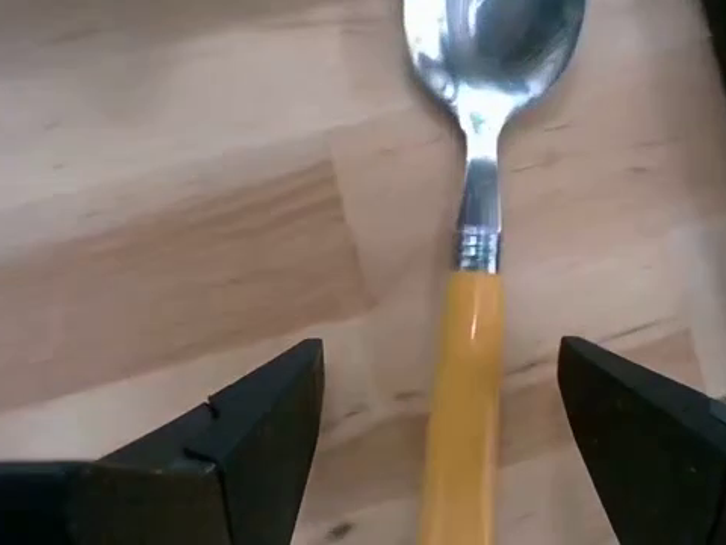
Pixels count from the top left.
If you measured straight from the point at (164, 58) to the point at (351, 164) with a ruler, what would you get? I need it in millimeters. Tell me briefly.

About 52 millimeters, straight-line.

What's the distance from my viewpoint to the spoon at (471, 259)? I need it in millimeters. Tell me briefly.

110 millimeters from the camera.

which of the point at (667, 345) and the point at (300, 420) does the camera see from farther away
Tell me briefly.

The point at (667, 345) is the farther one.

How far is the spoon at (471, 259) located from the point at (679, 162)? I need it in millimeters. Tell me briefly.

About 62 millimeters apart.

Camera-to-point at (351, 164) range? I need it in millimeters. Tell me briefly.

It's about 120 millimeters away.

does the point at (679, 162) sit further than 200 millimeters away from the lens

Nope

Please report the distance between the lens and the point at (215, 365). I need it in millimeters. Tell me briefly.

It's roughly 118 millimeters from the lens.

